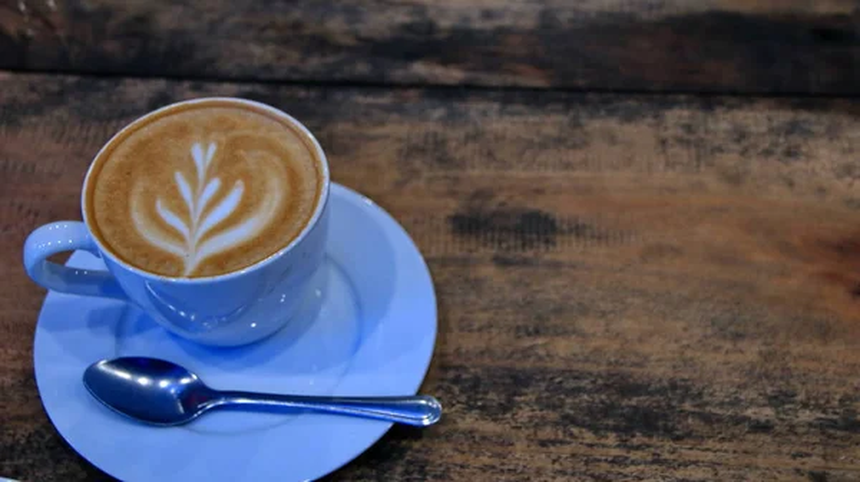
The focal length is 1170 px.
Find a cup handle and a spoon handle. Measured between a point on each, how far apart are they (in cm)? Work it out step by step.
Cup handle: pixel (62, 273), depth ≈ 43.9 cm
Spoon handle: pixel (346, 406), depth ≈ 42.7 cm
Offset in the image plane ≈ 11.8 cm
Depth offset = 43.9 - 42.7 = 1.2 cm
Straight-line distance = sqrt(offset in the image plane^2 + depth offset^2) = sqrt(11.8^2 + 1.2^2) = 11.9 cm
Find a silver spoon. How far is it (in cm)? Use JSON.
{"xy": [195, 398], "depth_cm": 43.3}
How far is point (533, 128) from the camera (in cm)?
53.7
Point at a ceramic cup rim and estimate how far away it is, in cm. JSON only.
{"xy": [224, 274], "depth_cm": 40.7}
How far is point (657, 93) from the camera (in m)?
0.552
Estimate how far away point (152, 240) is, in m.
0.423
